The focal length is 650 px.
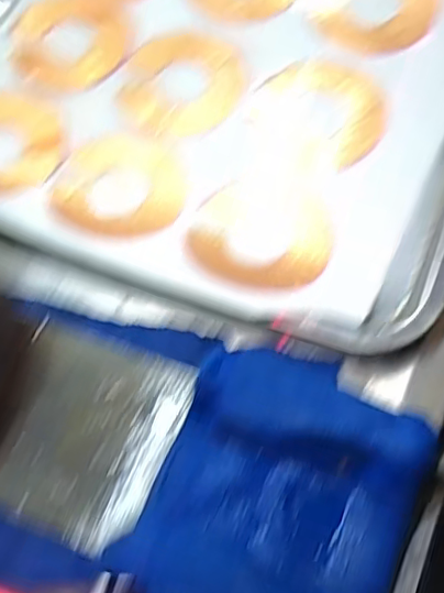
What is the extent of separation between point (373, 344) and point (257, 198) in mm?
119

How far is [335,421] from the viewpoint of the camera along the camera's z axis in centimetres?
29.4

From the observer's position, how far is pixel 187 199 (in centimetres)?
40.3

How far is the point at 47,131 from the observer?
429 mm

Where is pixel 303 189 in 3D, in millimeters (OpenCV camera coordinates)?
(50, -64, 396)

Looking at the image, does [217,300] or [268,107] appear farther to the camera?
[268,107]

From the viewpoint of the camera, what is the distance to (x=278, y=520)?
293mm

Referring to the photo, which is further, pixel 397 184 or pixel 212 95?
pixel 212 95

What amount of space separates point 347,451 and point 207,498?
0.07m

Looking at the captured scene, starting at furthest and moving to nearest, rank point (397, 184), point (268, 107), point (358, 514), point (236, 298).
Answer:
point (268, 107), point (397, 184), point (236, 298), point (358, 514)

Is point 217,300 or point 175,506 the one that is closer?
point 175,506

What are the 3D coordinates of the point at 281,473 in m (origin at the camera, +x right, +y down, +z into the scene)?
(0.028, 0.083, 0.302)

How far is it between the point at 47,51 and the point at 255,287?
235 millimetres

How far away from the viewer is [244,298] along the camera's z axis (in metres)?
0.35

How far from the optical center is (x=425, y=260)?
36.1 centimetres

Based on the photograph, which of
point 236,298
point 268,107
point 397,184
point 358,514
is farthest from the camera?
point 268,107

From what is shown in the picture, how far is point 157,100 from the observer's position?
0.43 meters

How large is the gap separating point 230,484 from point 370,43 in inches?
12.24

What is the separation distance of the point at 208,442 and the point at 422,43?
29.2cm

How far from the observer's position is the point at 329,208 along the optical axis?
15.24 inches

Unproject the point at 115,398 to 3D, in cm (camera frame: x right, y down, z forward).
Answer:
(-5.6, 5.5, 34.7)

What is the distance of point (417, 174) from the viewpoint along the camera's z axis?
1.269 feet

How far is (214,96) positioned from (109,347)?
0.18m
